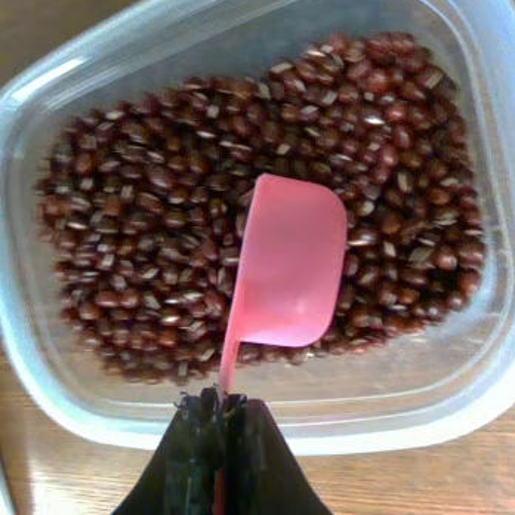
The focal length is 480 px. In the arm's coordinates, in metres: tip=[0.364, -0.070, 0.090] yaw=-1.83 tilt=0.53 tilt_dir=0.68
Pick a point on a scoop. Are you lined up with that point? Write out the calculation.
Scoop: at (293, 234)
Spot straight below the gripper: (317, 339)
Offset right in the picture ≈ 0.002 m
Offset up in the picture ≈ 0.035 m
Picture right, in the arm's axes = (cos(yaw), sin(yaw)) = (cos(-1.83), sin(-1.83)) = (-0.256, -0.967)
Picture up, in the arm's axes = (-sin(yaw), cos(yaw)) = (0.967, -0.256)
Move = offset right × picture right + offset up × picture up = 0.002 × (-0.256, -0.967) + 0.035 × (0.967, -0.256) = (0.033, -0.011) m
Target = tip + move = (0.364, -0.070) + (0.033, -0.011) = (0.397, -0.081) m
Length of the move = √(0.033² + (-0.011)²) = 0.035 m
Lined up (within 0.02 m)? 0.035 ≥ 0.02, so no
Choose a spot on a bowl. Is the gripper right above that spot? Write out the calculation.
Bowl: at (212, 19)
Spot straight below the gripper: (317, 339)
Offset right in the picture ≈ -0.020 m
Offset up in the picture ≈ 0.088 m
Picture right, in the arm's axes = (cos(yaw), sin(yaw)) = (cos(-1.83), sin(-1.83)) = (-0.256, -0.967)
Picture up, in the arm's axes = (-sin(yaw), cos(yaw)) = (0.967, -0.256)
Move = offset right × picture right + offset up × picture up = -0.020 × (-0.256, -0.967) + 0.088 × (0.967, -0.256) = (0.090, -0.003) m
Target = tip + move = (0.364, -0.070) + (0.090, -0.003) = (0.454, -0.073) m
Length of the move = √(0.090² + (-0.003)²) = 0.090 m
Lined up (within 0.02 m)? 0.090 ≥ 0.02, so no
